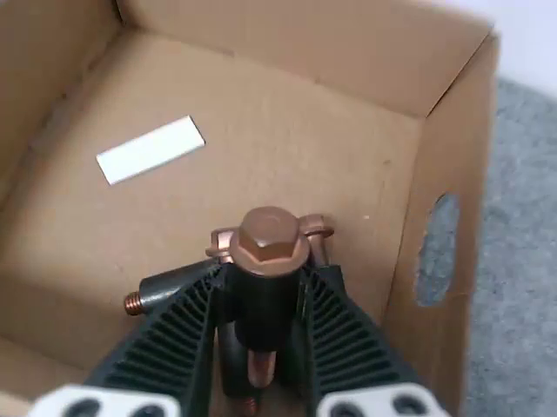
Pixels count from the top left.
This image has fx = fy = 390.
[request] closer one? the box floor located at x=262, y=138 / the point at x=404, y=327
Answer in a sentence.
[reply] That's the point at x=404, y=327.
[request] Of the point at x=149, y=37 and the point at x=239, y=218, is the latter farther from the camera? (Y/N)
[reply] N.
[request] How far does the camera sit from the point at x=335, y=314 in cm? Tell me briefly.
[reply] Close to 10.6 centimetres.
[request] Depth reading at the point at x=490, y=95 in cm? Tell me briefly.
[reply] Maybe 16.2 centimetres.
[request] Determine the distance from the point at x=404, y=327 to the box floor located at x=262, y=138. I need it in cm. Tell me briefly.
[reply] Roughly 12.0 centimetres.
